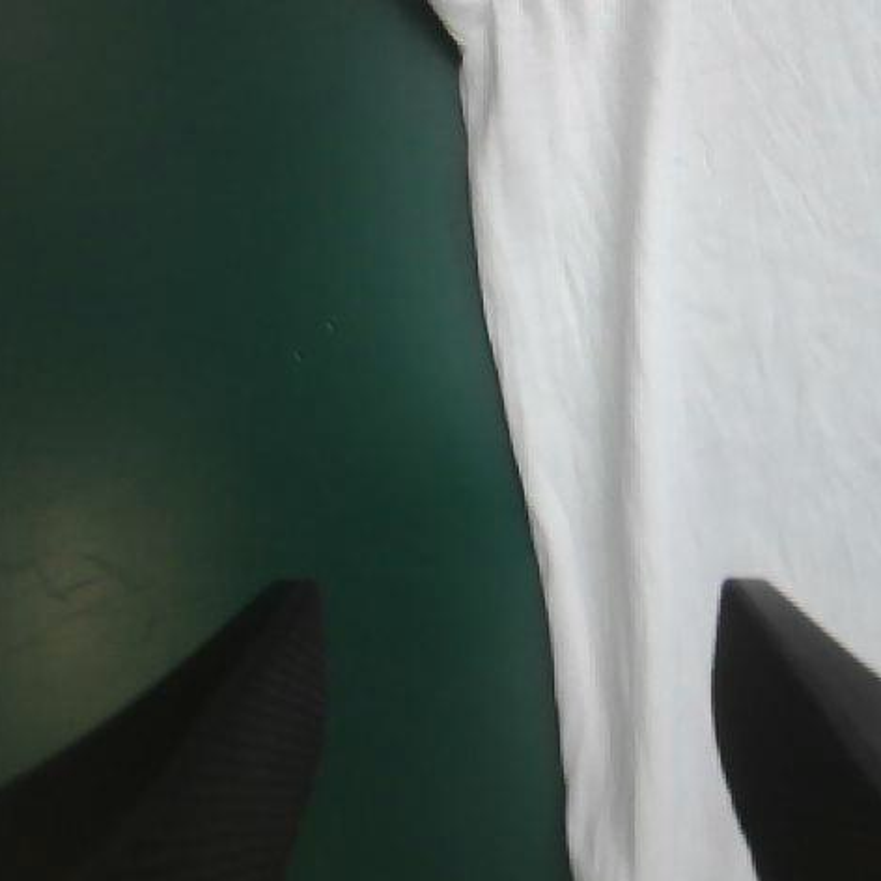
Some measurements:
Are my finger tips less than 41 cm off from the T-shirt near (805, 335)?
yes
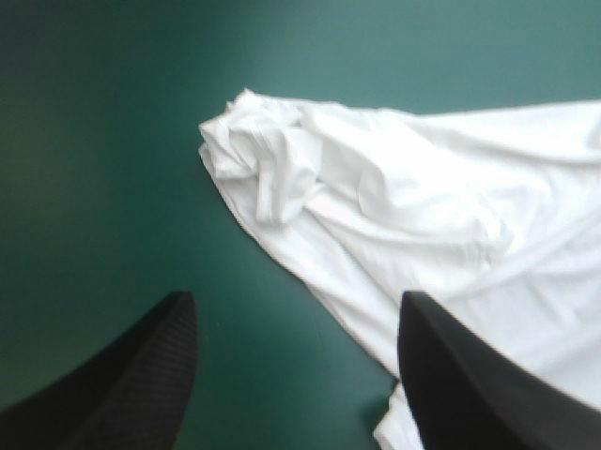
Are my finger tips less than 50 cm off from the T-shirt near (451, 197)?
yes
